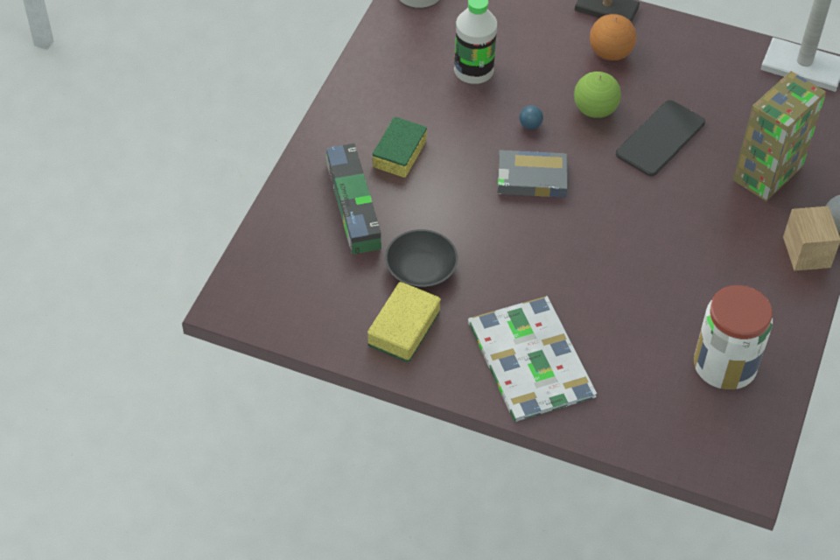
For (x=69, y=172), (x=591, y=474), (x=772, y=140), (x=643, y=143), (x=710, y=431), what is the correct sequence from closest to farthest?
(x=710, y=431)
(x=772, y=140)
(x=643, y=143)
(x=591, y=474)
(x=69, y=172)

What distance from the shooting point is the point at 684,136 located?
2.47 meters

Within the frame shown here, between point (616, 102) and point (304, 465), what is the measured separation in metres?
1.05

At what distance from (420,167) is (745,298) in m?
0.57

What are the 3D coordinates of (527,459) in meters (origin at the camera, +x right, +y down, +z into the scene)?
(0.212, 0.355, 3.129)

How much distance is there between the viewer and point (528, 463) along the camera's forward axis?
10.250 feet

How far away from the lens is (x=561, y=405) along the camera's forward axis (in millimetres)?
2172

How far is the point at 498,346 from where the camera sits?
2.22 meters

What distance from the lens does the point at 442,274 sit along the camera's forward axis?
2.30 meters

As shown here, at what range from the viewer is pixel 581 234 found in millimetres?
2361

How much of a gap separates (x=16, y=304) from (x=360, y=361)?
1362 mm

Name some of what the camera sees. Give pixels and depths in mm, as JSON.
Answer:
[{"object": "bottle", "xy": [475, 43], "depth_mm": 2475}, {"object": "jar", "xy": [733, 337], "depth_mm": 2100}]

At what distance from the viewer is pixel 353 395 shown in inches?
126.52

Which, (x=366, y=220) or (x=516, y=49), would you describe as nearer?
(x=366, y=220)

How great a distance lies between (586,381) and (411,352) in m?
0.25

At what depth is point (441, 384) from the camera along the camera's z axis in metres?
2.19

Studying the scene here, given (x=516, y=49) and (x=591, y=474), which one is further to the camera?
(x=591, y=474)

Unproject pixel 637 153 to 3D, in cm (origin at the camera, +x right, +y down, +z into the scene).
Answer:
(33.6, -19.6, 244.9)
